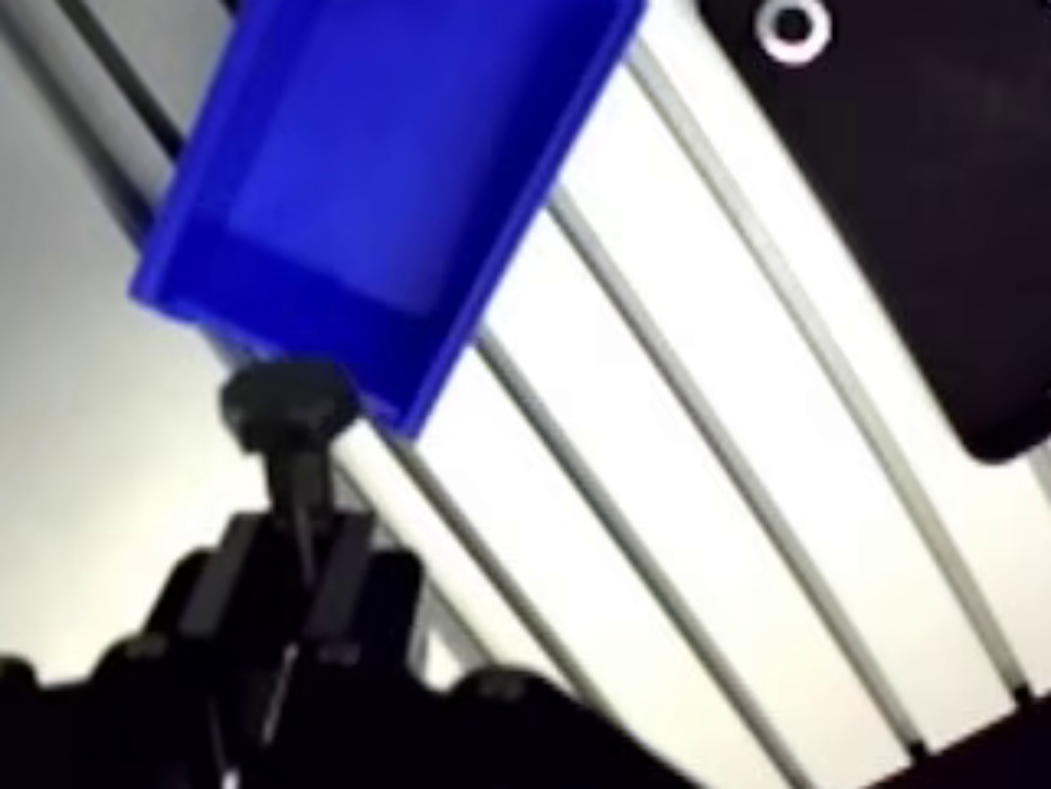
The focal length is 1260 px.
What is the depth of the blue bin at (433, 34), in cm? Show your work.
Physical size ≈ 10.1 cm
Opposite edges: (222, 61), (532, 216)
Apparent size = √((532 − 222)² + (216 − 61)²) = 347 px
Distance from the camera = focal length × physical size / apparent size = 1260 × 10.1 / 347 = 36.7 cm
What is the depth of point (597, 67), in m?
0.337
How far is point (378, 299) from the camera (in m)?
0.440
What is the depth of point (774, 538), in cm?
47.1
